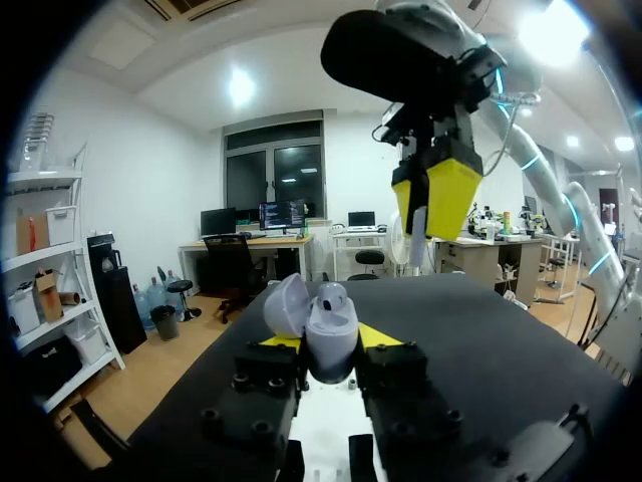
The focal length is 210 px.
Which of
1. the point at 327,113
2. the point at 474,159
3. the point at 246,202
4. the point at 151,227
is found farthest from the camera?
the point at 246,202

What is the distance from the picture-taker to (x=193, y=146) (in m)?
2.322

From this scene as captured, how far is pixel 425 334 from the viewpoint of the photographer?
0.334m

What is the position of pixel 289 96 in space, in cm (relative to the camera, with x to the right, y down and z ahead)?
(-51.9, -187.6, 215.2)

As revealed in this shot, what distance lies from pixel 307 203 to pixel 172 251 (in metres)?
1.971

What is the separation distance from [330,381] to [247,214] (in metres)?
3.255

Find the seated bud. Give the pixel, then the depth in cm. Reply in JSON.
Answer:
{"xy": [332, 295], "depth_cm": 10.4}

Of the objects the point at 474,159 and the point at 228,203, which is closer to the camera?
the point at 474,159

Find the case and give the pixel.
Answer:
(330, 324)

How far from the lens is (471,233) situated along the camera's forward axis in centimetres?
182.1

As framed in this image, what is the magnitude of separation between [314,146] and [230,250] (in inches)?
77.53

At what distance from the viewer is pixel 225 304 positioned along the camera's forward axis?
2.086 m

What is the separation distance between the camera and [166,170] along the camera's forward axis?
187.8cm

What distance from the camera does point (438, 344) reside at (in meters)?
0.296

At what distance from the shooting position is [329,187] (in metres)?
2.769

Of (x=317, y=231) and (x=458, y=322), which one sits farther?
(x=317, y=231)

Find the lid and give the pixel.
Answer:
(287, 303)

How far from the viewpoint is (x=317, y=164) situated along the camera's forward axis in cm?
287.2

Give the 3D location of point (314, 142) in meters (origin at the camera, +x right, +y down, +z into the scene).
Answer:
(-0.233, -1.508, 2.817)

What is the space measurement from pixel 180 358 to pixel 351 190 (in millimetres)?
2687
